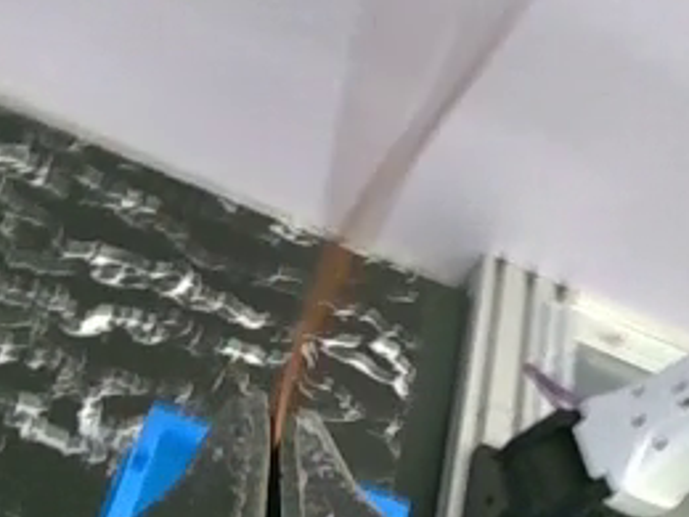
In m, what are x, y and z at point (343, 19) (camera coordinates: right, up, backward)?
(-0.002, 0.181, -0.796)

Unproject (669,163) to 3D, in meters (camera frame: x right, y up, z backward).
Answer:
(0.256, 0.075, -0.833)

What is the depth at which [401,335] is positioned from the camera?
823 mm

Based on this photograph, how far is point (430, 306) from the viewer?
2.814 ft

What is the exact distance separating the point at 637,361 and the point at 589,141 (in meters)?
0.203

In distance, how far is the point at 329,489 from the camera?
0.350ft

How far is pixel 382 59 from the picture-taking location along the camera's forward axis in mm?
813

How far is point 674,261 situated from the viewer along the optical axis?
89.6 centimetres

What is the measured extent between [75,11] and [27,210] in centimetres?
17.5

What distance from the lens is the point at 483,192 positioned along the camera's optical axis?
34.74 inches

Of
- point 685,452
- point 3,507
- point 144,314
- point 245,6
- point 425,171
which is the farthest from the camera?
point 425,171

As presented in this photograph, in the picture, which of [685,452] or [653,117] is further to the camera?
[653,117]

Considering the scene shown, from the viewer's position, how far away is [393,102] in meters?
0.837

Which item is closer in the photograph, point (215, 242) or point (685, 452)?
point (685, 452)

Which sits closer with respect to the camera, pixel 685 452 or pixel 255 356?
pixel 685 452

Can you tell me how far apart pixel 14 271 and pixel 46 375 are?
90 mm

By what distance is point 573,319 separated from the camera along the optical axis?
35.80 inches

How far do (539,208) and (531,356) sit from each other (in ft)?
0.415

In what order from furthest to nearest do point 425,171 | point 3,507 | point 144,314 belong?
point 425,171, point 144,314, point 3,507

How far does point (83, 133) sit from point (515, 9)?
0.356m

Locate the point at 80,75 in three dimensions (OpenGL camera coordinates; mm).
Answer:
(-222, 153, -865)

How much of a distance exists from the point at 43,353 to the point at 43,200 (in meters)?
0.146

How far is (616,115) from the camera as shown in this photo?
81.3 cm
